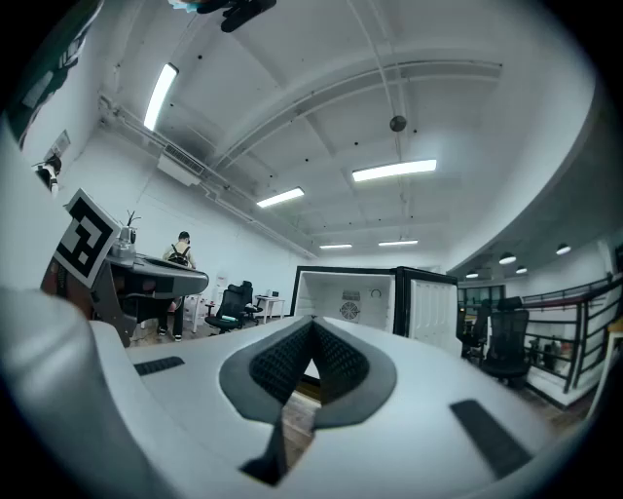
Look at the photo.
Looking from the camera, how much further away is point (393, 250) than point (258, 139) (cm)? Roughly is fine. Leave out the unit.
Answer:
277
Please tell me the depth of point (420, 231) as seen from the camera. Use cm. Roughly is fine. Leave out the unit.
Answer:
425
What is the distance between the camera and point (250, 209) (cm)? Roughly is fine. Leave out the unit.
Answer:
363
what depth is point (198, 169) at
Use cm. Roughly is fine. Leave out the unit.
Answer:
219
Compute the depth of point (394, 187) in camera coordinates. Use cm. Roughly is fine. Leave out the unit.
Answer:
293
Tell me how far it is between point (198, 169) and point (394, 187). Use cm. Roughly is fine. Leave out the unit.
Answer:
410
